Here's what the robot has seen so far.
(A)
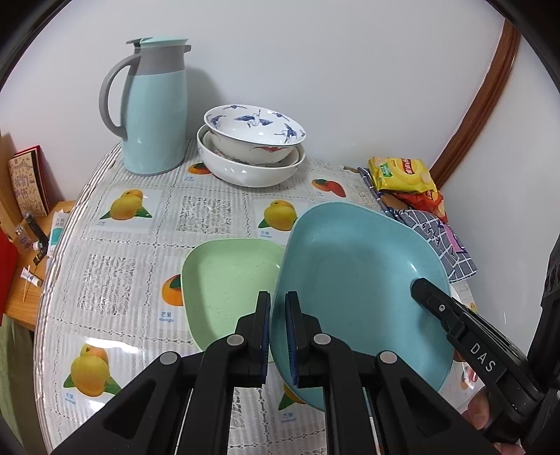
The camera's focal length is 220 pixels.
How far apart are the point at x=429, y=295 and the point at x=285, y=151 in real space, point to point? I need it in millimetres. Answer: 283 mm
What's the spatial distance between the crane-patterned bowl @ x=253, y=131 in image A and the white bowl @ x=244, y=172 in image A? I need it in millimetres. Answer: 164 mm
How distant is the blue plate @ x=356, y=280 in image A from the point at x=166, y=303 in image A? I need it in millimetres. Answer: 199 mm
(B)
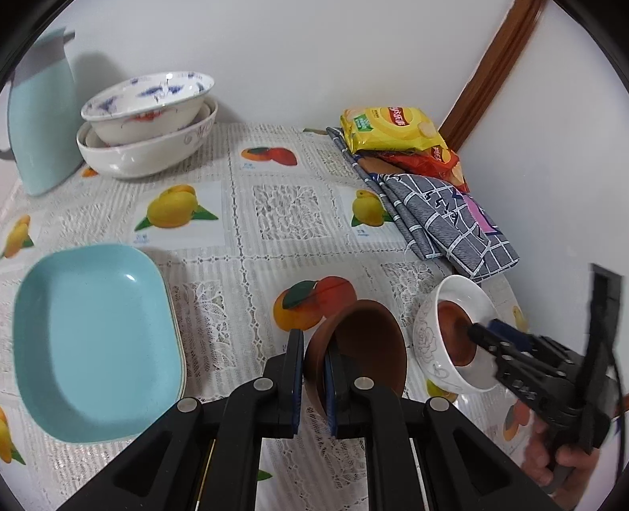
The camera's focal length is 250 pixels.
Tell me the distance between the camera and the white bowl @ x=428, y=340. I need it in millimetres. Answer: 182 mm
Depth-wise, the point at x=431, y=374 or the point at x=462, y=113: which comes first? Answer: the point at x=431, y=374
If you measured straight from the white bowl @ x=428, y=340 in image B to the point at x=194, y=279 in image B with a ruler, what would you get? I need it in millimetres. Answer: 208 mm
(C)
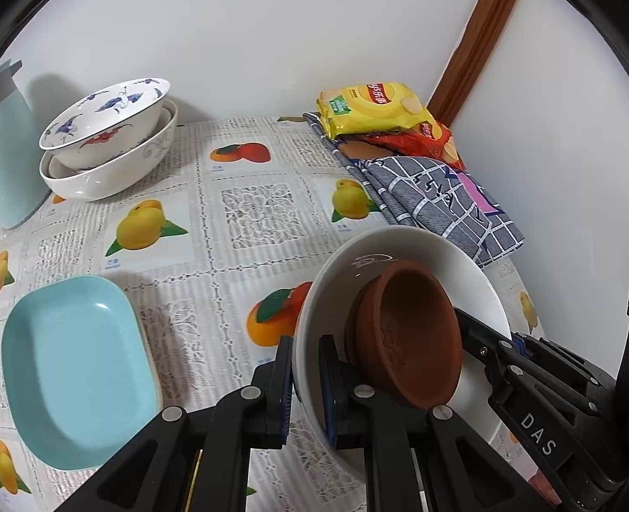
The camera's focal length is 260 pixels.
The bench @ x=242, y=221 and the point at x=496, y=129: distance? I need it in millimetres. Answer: 583 mm
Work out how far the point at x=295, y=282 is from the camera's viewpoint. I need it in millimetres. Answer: 233 mm
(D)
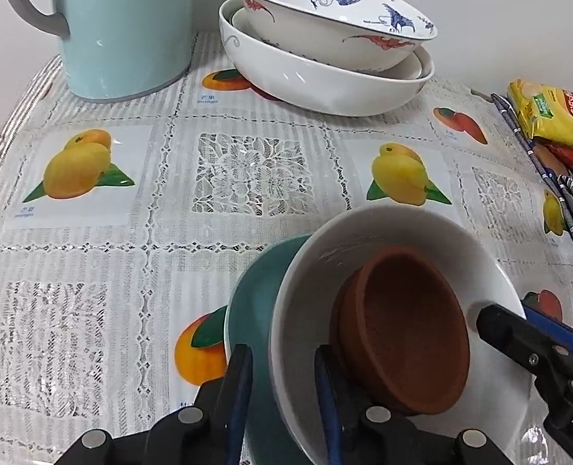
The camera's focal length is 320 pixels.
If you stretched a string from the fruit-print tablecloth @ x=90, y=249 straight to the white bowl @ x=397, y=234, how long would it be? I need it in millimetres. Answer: 169 mm
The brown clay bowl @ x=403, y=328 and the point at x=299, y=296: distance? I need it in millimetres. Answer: 54 mm
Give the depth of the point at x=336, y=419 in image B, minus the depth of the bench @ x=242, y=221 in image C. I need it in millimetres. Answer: -194 mm
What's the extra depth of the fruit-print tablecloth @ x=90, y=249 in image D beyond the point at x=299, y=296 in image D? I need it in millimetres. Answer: 58 mm
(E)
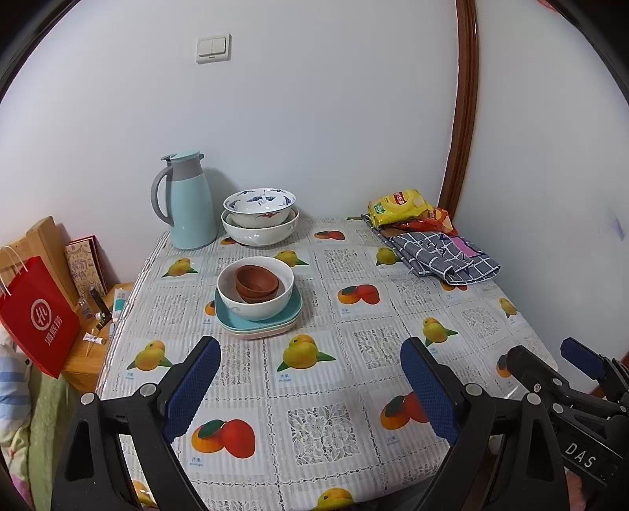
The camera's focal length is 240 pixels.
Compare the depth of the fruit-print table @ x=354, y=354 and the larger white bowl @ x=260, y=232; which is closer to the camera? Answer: the fruit-print table
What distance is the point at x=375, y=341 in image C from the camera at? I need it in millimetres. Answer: 87 mm
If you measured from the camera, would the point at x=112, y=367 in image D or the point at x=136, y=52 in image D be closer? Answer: the point at x=112, y=367 in image D
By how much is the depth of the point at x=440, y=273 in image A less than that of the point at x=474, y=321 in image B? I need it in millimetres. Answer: 89 mm
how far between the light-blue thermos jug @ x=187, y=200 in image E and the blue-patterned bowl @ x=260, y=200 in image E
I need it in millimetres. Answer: 214 mm
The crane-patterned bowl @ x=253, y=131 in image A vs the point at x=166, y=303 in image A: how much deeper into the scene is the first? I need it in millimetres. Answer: 189 mm
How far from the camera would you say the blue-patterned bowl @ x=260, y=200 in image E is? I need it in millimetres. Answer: 646 mm
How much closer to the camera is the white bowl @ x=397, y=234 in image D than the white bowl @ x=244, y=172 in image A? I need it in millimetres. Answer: 168 mm
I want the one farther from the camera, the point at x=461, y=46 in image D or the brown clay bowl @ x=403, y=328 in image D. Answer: the point at x=461, y=46 in image D
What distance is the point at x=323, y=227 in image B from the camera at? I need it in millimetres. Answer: 281 mm
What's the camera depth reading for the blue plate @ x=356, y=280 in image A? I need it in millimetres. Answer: 158 mm
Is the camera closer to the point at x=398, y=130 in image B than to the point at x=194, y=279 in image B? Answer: nope
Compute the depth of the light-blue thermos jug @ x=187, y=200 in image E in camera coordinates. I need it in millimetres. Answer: 492 mm
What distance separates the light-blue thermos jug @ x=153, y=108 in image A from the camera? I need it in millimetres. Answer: 235 mm
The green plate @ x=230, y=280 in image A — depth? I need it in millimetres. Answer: 245 mm
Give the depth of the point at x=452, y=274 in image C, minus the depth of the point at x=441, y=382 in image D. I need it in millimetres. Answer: 21 mm
